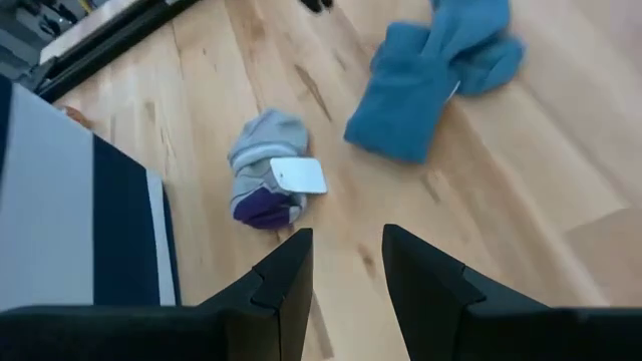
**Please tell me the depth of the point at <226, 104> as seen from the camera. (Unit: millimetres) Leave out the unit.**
392

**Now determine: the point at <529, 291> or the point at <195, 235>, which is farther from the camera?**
point at <195, 235>

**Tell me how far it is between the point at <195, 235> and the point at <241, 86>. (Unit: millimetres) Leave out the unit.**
184

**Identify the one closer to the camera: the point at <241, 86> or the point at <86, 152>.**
point at <86, 152>

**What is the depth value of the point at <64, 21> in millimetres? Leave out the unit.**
1951

